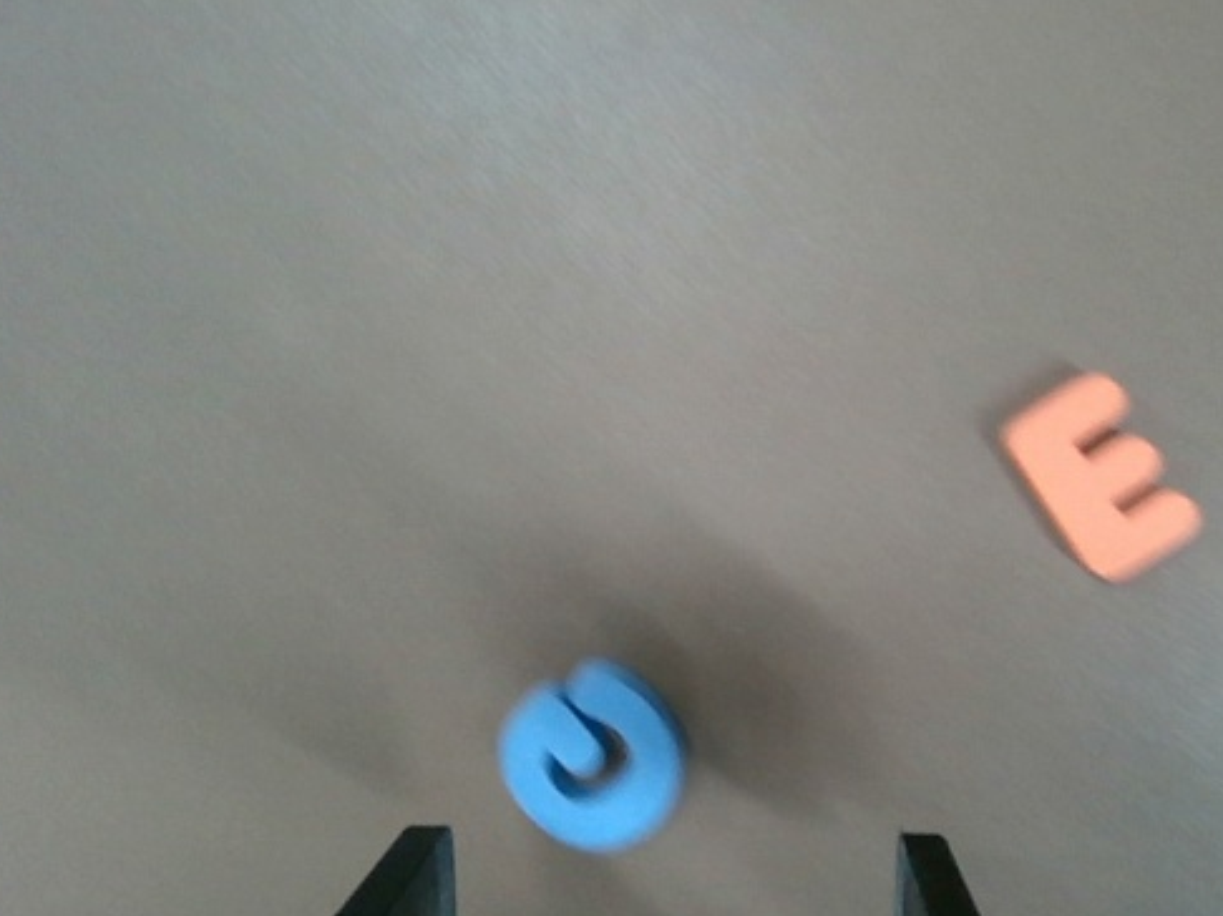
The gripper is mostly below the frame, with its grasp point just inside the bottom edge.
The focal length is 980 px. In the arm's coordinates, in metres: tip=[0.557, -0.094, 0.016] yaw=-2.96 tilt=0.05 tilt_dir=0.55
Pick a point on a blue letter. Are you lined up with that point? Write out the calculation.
Blue letter: at (590, 756)
Going straight down, the gripper lands at: (685, 846)
Gap right in the picture ≈ -0.017 m
Gap up in the picture ≈ 0.020 m
Picture right, in the arm's axes = (cos(yaw), sin(yaw)) = (cos(-2.96), sin(-2.96)) = (-0.984, -0.181)
Picture up, in the arm's axes = (-sin(yaw), cos(yaw)) = (0.181, -0.984)
Move = gap right × picture right + gap up × picture up = -0.017 × (-0.984, -0.181) + 0.020 × (0.181, -0.984) = (0.020, -0.017) m
New position = tip + move = (0.557, -0.094) + (0.020, -0.017) = (0.577, -0.111) m
Length of the move = √(0.020² + (-0.017)²) = 0.026 m
Lined up (within 0.02 m)? 0.026 ≥ 0.02, so no
